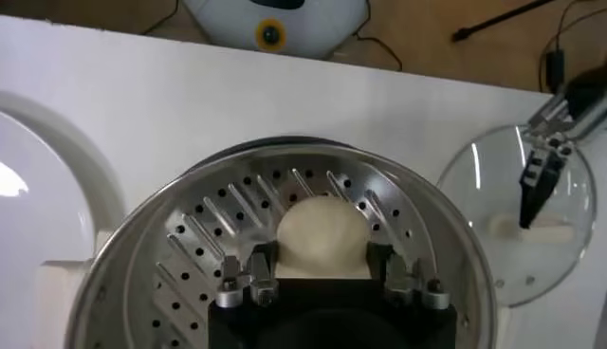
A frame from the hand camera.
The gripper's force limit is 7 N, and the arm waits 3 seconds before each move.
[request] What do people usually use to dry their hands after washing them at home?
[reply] A towel
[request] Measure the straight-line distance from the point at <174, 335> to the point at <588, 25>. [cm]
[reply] about 185.8 cm
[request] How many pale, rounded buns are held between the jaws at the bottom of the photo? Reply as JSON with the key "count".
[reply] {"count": 1}
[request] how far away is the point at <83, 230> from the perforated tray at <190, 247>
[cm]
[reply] about 19.8 cm
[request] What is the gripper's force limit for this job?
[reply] The gripper's force limit is 7 N.
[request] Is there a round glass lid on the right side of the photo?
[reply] Yes, there is.
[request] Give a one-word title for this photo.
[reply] Steaming
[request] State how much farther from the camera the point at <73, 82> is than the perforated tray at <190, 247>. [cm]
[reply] about 9.8 cm
